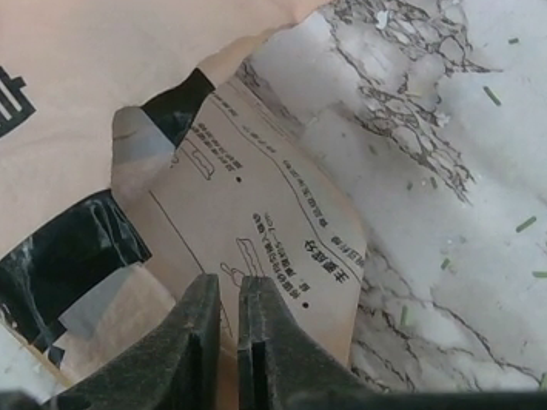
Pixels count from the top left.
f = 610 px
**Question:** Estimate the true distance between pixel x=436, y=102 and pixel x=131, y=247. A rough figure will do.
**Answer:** 7 inches

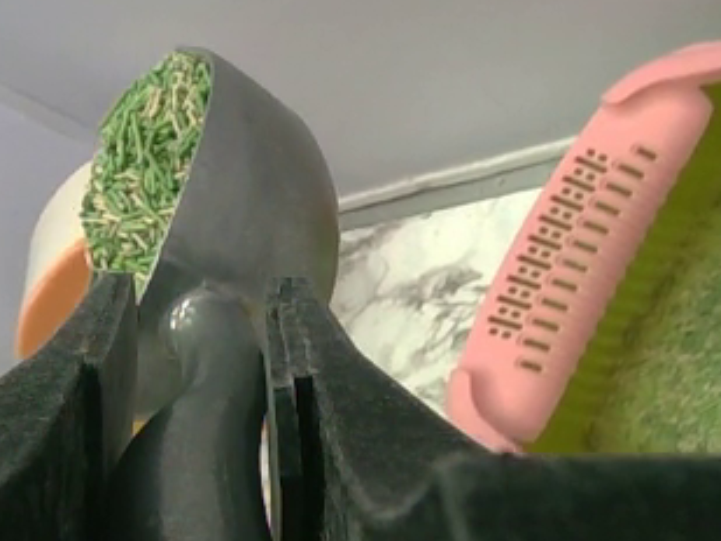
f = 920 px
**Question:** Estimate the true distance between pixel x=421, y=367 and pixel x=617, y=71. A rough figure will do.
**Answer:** 10 inches

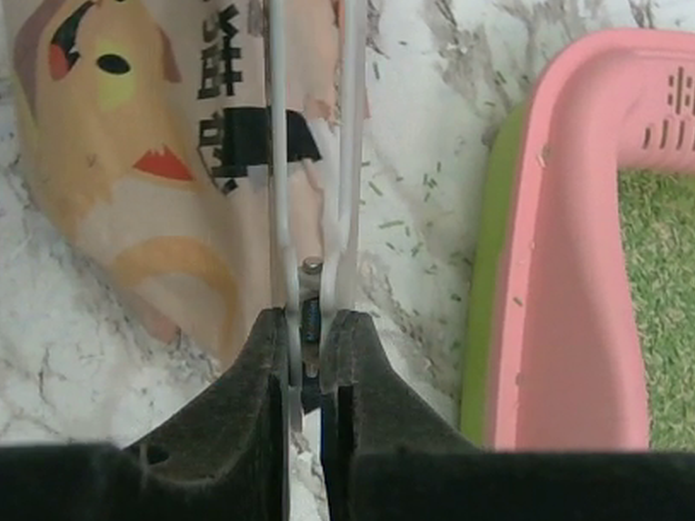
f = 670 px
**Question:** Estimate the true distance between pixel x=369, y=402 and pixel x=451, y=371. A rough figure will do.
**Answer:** 13 inches

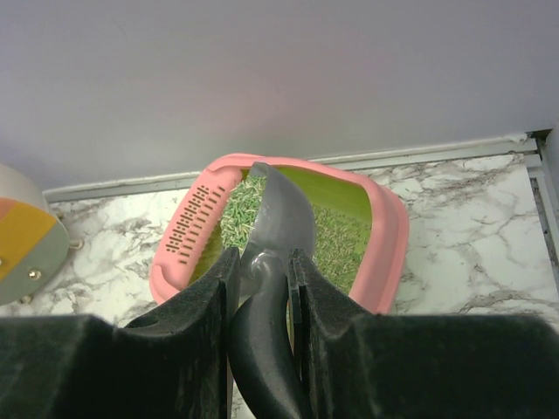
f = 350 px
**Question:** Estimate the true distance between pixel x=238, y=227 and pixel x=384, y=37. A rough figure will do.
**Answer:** 14 inches

